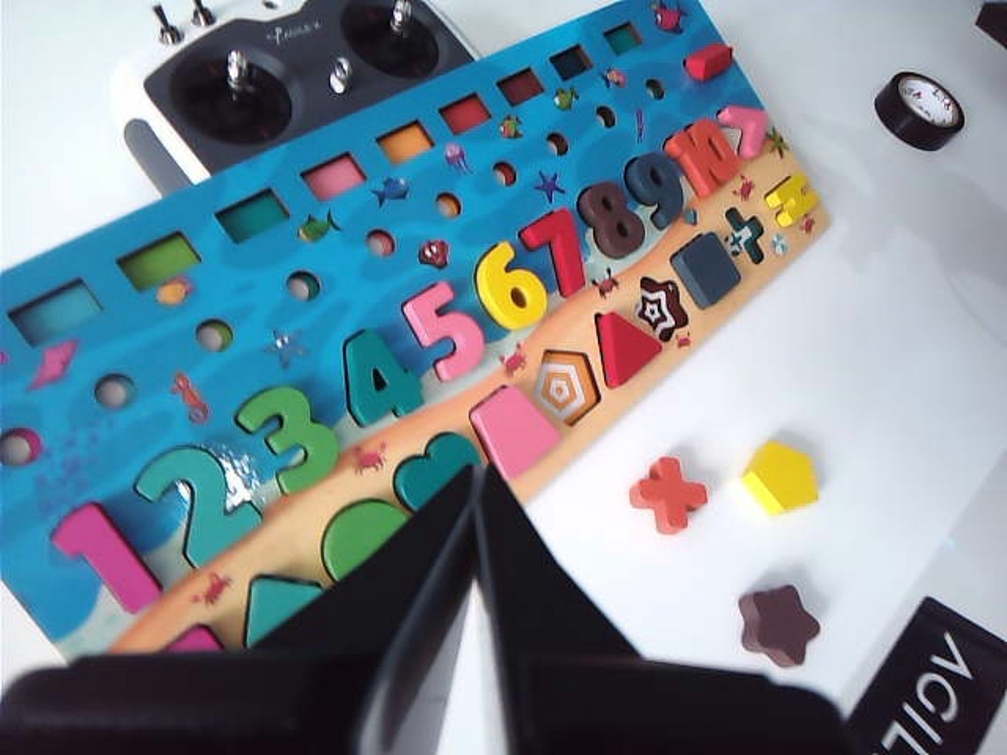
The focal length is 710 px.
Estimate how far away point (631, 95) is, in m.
0.390
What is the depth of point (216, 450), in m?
0.255
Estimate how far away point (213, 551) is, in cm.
24.5
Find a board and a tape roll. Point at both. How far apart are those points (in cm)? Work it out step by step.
Board: at (446, 282), depth ≈ 30.3 cm
Tape roll: at (914, 106), depth ≈ 55.1 cm
Offset across the image ≈ 37.6 cm
Depth offset = 55.1 − 30.3 = 24.8 cm
Straight-line distance = √(offset across the image² + depth offset²) = √(37.6² + 24.8²) = 45.0 cm
